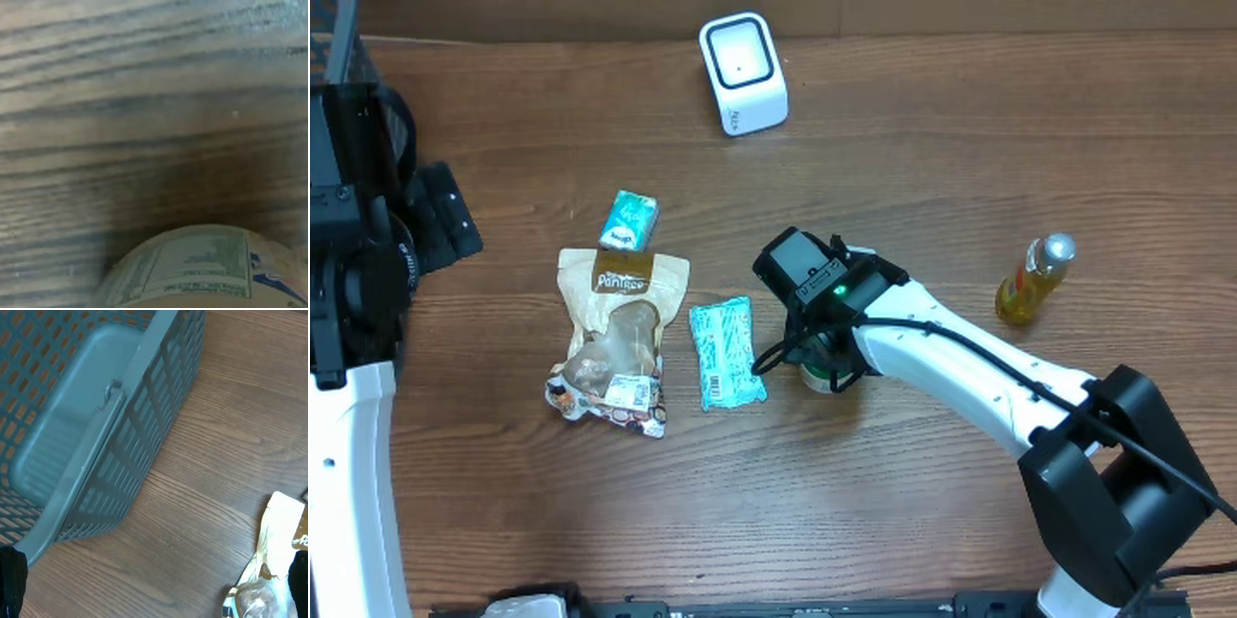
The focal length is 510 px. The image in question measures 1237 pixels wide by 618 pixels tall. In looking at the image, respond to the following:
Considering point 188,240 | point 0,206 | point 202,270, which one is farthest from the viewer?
point 0,206

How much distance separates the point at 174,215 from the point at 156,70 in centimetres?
3.8

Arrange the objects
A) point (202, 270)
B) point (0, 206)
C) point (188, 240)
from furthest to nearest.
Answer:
point (0, 206)
point (188, 240)
point (202, 270)

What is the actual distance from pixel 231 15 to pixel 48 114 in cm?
5.3

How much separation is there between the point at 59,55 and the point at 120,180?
35 mm

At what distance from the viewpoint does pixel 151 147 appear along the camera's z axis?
0.136 m

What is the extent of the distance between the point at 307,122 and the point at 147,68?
4.3 cm

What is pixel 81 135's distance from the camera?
0.138 metres

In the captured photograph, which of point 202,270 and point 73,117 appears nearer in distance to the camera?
point 202,270

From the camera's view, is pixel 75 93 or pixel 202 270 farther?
pixel 75 93

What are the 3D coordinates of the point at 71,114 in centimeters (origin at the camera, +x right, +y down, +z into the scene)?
(-2.1, -1.0, 13.8)

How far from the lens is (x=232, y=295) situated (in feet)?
0.289

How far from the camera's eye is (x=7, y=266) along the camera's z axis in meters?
0.146

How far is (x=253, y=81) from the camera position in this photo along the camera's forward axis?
0.426 feet

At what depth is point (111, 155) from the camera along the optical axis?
0.137 meters

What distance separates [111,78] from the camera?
0.135 meters

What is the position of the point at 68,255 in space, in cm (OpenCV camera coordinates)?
(-2.3, 2.8, 14.3)

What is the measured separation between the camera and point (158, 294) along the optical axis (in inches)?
3.59

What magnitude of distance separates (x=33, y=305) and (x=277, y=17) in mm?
102

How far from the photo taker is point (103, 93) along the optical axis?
0.136 metres

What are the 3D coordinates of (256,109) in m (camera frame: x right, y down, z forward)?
(0.027, -0.011, 0.131)
